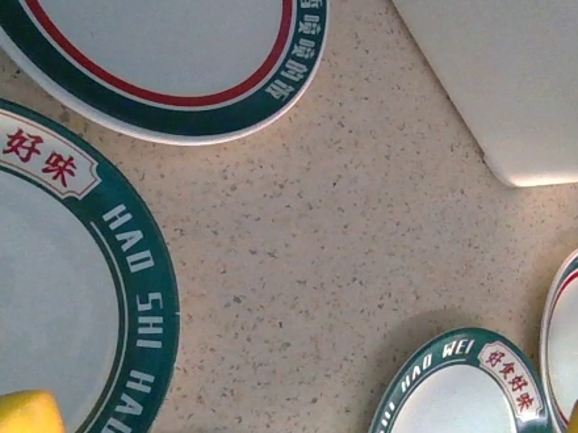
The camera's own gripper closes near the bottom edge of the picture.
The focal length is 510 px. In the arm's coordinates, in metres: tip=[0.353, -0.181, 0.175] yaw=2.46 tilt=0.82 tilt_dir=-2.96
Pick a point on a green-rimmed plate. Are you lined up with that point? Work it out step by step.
Green-rimmed plate: at (29, 278)
Going straight down, the gripper lands at: (110, 350)
Offset right in the image ≈ -0.032 m
Offset up in the image ≈ 0.030 m
Image right, in the arm's axes = (cos(yaw), sin(yaw)) = (cos(2.46), sin(2.46)) = (-0.777, 0.630)
Image up, in the arm's axes = (-sin(yaw), cos(yaw)) = (-0.630, -0.777)
Move = offset right * image right + offset up * image up = -0.032 * (-0.777, 0.630) + 0.030 * (-0.630, -0.777) = (0.006, -0.043) m
New position = tip + move = (0.353, -0.181) + (0.006, -0.043) = (0.359, -0.224) m
Length of the move = sqrt(0.006^2 + (-0.043)^2) = 0.043 m
Lined up (within 0.02 m)? 0.043 >= 0.02, so no
